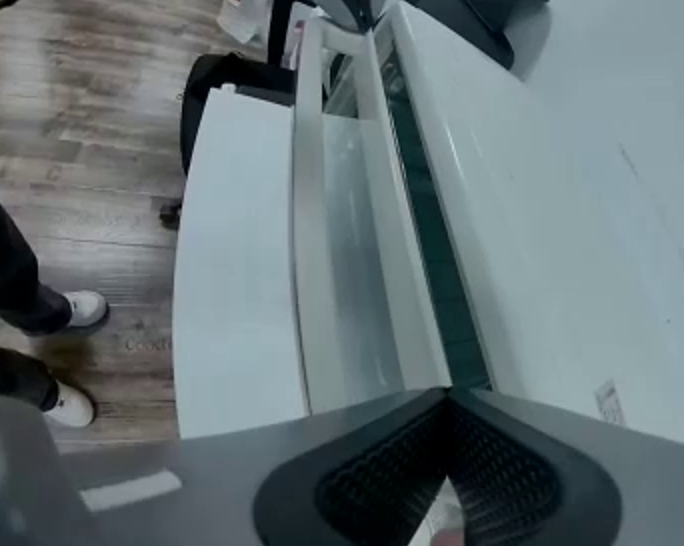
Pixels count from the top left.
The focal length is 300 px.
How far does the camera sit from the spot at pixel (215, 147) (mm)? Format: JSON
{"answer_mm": 408}
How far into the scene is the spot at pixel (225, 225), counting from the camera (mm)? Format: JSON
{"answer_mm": 374}
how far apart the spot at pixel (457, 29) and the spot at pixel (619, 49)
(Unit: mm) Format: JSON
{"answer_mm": 429}
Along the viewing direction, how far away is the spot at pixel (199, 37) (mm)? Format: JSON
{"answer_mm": 1487}
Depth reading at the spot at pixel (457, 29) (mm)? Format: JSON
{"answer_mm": 609}
